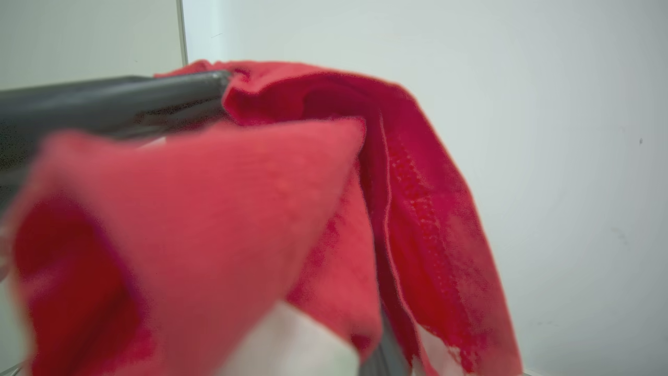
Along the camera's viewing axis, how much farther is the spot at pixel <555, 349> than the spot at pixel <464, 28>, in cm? The gap is 7.8 cm.
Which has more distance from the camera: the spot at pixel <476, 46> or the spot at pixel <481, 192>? That would be the spot at pixel <481, 192>.
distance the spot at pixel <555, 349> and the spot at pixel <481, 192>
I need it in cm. It's about 38.0 cm.
